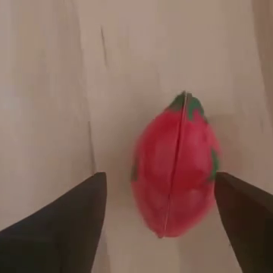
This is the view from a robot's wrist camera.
The red fruit located at (175,174) — how far ahead of the fingertips along the approach axis? Tell me briefly.
It's 0.007 meters.

I need to line up with the red fruit located at (175,174). How far sideways? Tell me briefly.
Just about 0.005 meters to the right.

